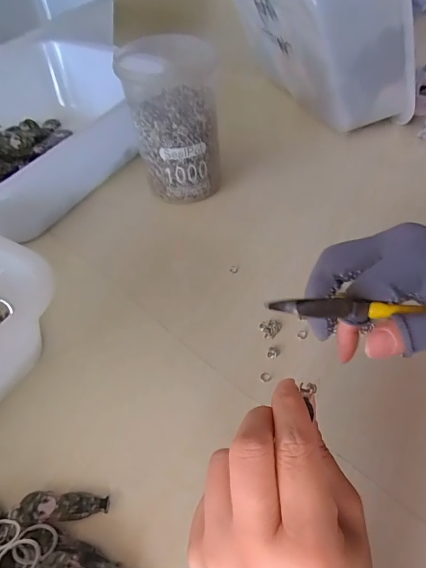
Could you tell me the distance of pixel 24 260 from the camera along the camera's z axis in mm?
312

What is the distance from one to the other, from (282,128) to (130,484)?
2.263ft

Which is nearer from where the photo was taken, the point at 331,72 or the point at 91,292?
the point at 91,292

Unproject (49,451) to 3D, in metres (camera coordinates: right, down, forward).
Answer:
(-0.122, 0.127, 0.278)

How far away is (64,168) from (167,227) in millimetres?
121

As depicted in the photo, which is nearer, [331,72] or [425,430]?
[425,430]

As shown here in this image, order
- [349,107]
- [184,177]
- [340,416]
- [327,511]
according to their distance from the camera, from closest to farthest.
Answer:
[327,511], [340,416], [184,177], [349,107]

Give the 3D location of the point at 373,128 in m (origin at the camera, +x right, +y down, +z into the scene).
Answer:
(0.225, -0.210, 0.549)

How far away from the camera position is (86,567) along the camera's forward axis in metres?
0.212

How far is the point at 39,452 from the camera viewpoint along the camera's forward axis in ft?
0.913

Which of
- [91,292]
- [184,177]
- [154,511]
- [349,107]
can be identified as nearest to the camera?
[154,511]

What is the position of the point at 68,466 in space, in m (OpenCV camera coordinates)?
(-0.105, 0.135, 0.268)

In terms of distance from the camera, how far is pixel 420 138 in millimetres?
531

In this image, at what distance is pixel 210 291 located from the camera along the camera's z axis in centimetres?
37.8

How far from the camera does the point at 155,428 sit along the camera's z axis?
28.1 centimetres

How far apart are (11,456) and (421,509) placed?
0.296 m

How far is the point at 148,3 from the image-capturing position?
1282mm

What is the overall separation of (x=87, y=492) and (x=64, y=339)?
0.146 metres

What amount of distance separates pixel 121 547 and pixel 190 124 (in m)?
0.377

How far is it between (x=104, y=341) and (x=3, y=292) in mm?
96

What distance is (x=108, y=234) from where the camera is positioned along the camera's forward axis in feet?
1.465

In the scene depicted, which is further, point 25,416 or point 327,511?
point 25,416

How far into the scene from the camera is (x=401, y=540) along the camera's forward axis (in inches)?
8.49
